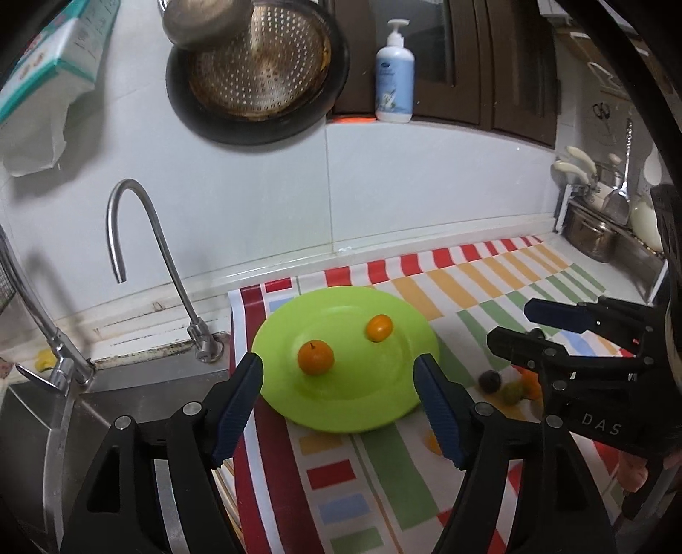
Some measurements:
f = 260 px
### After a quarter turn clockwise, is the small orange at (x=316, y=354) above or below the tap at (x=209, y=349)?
Below.

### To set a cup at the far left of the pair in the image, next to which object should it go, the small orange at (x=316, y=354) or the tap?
The tap.

